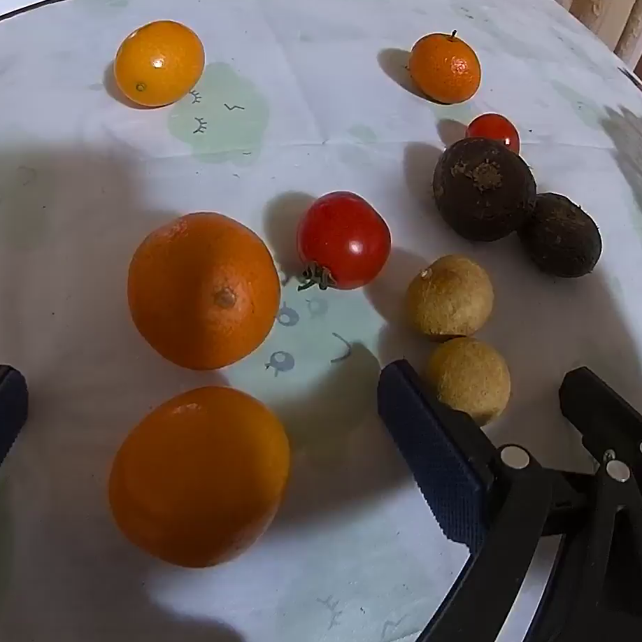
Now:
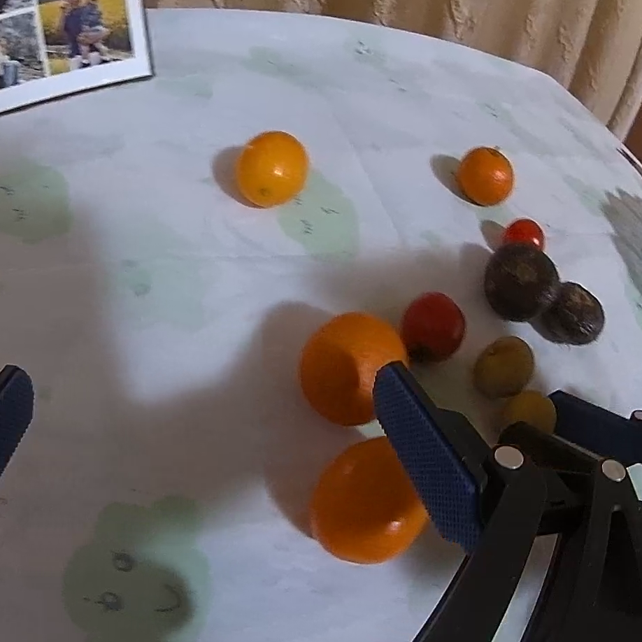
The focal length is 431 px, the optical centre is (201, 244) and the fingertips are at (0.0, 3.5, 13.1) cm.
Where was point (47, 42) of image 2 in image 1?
out of view
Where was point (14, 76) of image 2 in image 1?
out of view
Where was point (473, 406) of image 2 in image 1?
[407, 348]
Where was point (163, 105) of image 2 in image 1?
[72, 18]
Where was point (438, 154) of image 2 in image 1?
[388, 48]
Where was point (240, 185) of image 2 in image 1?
[118, 83]
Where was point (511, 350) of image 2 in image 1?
[454, 276]
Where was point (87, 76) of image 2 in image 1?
[2, 2]
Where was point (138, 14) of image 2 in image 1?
out of view
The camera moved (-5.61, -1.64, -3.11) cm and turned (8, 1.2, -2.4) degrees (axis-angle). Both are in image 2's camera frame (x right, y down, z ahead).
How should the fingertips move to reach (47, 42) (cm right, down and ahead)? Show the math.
Match in image 1: out of view, so can't triangulate
Depth ≈ 27.1 cm
Right of the camera ≈ -11.1 cm
Down from the camera ≈ -14.6 cm
From the fingertips = (right, down, depth) - fingertips = (-11.1, -14.6, 27.1) - (0.0, 3.5, 13.1) = (-11.1, -18.1, 14.0) cm
Between the fingers? no
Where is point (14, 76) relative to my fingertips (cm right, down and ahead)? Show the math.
Match in image 1: out of view, so can't triangulate
Depth ≈ 27.1 cm
Right of the camera ≈ -13.4 cm
Down from the camera ≈ -12.1 cm
From the fingertips = (right, down, depth) - fingertips = (-13.4, -12.1, 27.1) - (0.0, 3.5, 13.1) = (-13.4, -15.6, 14.0) cm
Between the fingers? no
